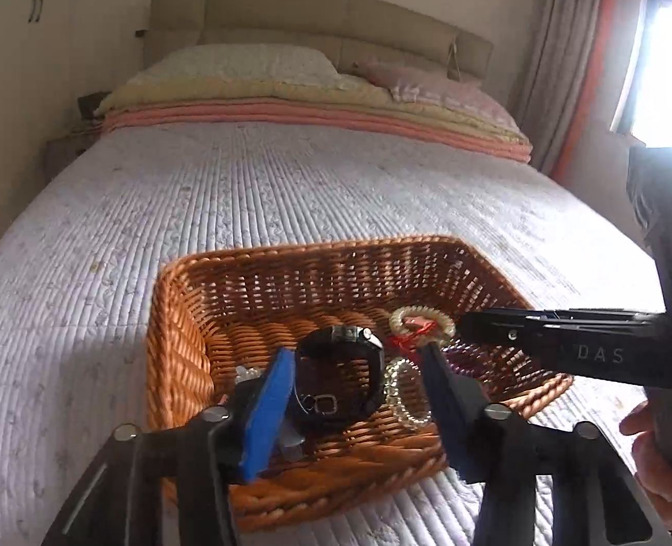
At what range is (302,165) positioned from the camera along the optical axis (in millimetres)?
602

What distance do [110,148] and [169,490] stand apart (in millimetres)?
776

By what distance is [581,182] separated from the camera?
1.392m

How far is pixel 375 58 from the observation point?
1.306m

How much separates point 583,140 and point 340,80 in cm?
150.0

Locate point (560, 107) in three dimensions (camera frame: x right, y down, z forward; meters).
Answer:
(1.332, -1.008, 1.366)

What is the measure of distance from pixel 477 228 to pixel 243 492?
0.508 metres

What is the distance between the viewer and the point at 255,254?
0.774 feet

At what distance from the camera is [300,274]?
0.830ft

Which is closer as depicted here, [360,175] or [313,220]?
[313,220]

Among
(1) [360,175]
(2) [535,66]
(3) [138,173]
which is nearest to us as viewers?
(3) [138,173]

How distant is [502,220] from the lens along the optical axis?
56.8cm

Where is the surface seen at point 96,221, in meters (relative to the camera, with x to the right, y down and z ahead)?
(-0.331, -0.069, 0.342)

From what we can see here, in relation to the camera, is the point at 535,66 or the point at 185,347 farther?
the point at 535,66

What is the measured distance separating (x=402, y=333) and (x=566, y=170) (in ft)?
6.356

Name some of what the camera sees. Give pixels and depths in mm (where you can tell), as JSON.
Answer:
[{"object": "clear spiral tie", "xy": [405, 397]}, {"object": "black watch", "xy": [338, 376], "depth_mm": 199}, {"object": "pink star", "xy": [423, 320], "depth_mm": 249}, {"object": "brown wicker basket", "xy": [188, 345], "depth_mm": 192}]

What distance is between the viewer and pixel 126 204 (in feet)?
1.268

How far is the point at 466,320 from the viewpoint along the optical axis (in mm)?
177
